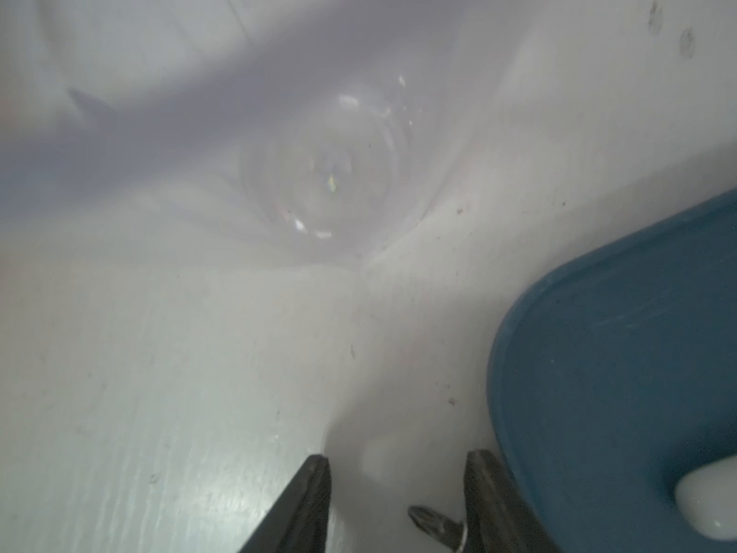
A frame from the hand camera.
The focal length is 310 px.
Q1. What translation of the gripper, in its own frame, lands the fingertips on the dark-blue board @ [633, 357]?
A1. Right by 7.9 cm, then up by 2.3 cm, then forward by 1.8 cm.

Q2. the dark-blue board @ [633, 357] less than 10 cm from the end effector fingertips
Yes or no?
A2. Yes.

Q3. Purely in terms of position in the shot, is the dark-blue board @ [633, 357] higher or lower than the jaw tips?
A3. Higher.

